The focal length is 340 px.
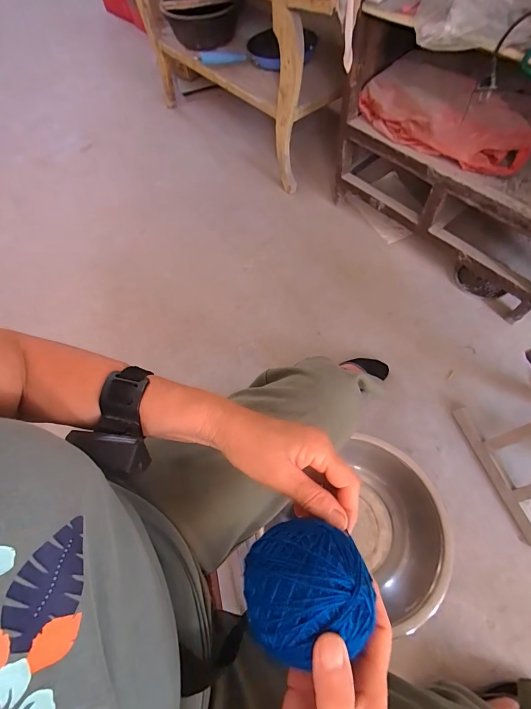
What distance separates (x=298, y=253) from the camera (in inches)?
42.41

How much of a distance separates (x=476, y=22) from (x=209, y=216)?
0.809m

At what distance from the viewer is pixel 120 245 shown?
120.3cm

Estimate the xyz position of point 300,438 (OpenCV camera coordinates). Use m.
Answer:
(0.026, 0.065, 0.255)

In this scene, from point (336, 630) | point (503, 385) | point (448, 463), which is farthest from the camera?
point (503, 385)

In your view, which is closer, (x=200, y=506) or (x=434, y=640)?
(x=200, y=506)

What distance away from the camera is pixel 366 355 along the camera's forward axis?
877mm

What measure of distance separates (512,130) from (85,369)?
3.101ft

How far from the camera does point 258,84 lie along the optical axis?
45.54 inches

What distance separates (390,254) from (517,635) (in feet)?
3.048

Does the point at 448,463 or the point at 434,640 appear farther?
the point at 448,463

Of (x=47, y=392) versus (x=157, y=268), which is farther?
(x=157, y=268)

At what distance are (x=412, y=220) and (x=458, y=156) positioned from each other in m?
0.190

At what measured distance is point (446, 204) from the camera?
0.916 m

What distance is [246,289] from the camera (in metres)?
1.031

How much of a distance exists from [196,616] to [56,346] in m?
0.273

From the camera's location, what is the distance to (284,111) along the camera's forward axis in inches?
40.16

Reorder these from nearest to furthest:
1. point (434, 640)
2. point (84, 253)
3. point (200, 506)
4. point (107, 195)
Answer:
point (200, 506) → point (434, 640) → point (84, 253) → point (107, 195)

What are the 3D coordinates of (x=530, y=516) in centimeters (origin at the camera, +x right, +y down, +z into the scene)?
(54.2, 33.7, 70.5)

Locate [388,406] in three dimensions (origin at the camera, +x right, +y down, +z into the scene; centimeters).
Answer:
(29.3, 12.8, 82.4)

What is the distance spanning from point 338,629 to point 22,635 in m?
0.165

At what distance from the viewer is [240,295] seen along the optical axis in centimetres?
102.4

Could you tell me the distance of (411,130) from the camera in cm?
83.3
